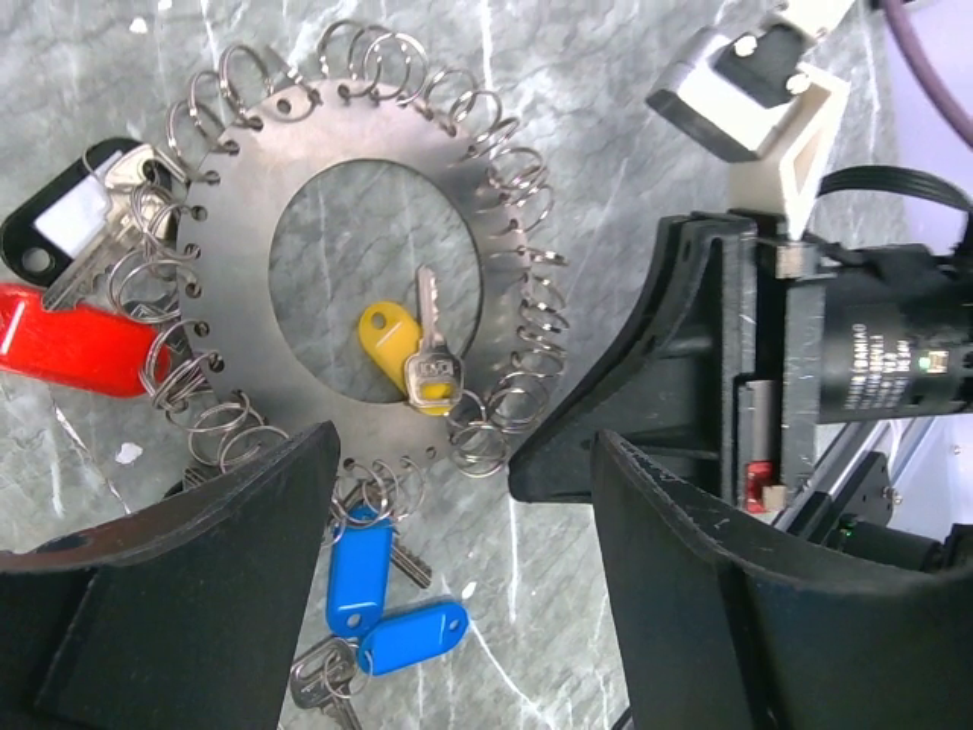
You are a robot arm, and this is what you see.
1. To slide the red plastic key tag at pixel (85, 349) away from the yellow key at pixel (389, 335), which way do I push it, left or right, from the camera's view?
left
2. If the red plastic key tag at pixel (85, 349) were pushed toward the left edge of the photo, would it get horizontally farther from the blue key at pixel (406, 639)?
yes
